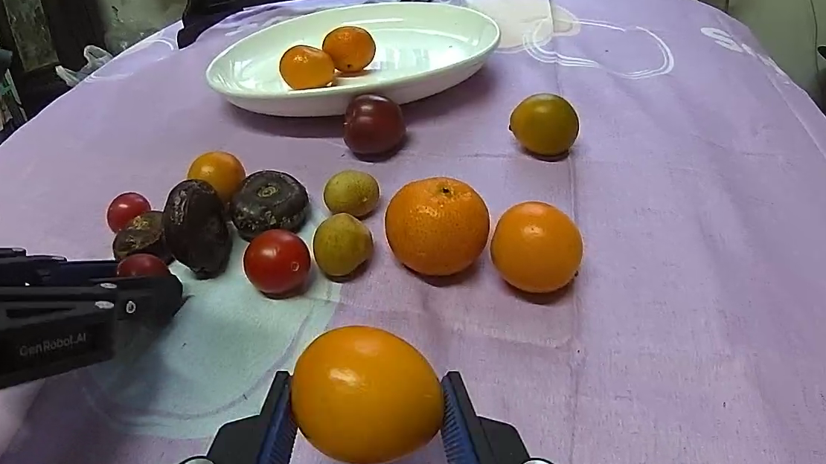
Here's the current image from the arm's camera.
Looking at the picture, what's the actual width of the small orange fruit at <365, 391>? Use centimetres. Roughly 3.6 centimetres.
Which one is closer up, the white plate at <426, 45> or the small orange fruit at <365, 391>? The small orange fruit is nearer the lens.
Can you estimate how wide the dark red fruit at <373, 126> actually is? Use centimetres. My estimate is 3.6 centimetres.
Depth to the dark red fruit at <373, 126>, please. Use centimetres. It's roughly 26.4 centimetres from the lens.
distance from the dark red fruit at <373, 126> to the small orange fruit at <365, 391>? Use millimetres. 198 millimetres or so.
